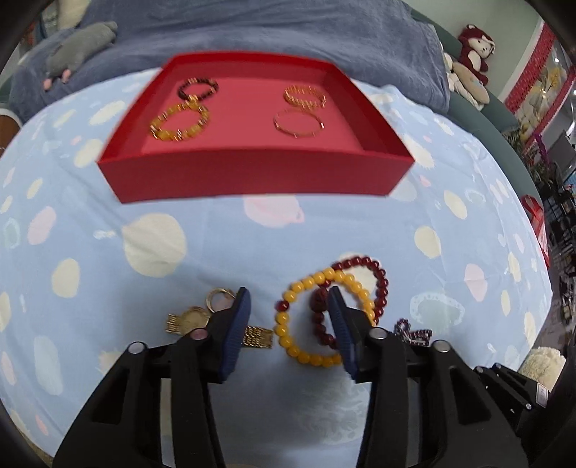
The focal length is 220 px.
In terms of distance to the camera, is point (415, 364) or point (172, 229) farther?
point (172, 229)

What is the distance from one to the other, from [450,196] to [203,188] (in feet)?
0.934

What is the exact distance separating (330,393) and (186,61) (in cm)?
40.4

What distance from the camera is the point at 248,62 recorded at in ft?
0.821

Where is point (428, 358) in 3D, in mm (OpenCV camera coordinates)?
(51, 46, 60)

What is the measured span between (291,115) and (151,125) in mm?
162

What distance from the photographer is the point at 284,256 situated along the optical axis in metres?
0.148

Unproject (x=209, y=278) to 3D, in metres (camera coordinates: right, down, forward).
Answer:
(-0.050, 0.028, 0.131)

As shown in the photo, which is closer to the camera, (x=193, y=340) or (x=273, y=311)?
(x=193, y=340)

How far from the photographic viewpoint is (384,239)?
0.171 m

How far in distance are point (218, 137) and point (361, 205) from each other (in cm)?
15.0

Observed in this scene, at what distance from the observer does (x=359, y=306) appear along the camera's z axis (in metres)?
0.139

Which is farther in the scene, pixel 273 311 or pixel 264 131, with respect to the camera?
pixel 264 131

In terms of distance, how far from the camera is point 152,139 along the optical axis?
179 millimetres

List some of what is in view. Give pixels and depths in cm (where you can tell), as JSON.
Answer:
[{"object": "dark red plush monkey", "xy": [475, 49]}, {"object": "yellow bead bracelet", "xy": [322, 317]}, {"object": "red tray", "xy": [251, 176], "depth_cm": 14.8}, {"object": "dark red bead bracelet", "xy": [374, 279]}, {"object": "rumpled slate-blue fleece blanket", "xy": [251, 32]}, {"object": "spotted sheet", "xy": [413, 215], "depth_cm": 19.3}]

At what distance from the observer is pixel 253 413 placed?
0.095 metres

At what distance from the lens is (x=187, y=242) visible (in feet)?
0.458

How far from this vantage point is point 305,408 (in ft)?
0.333
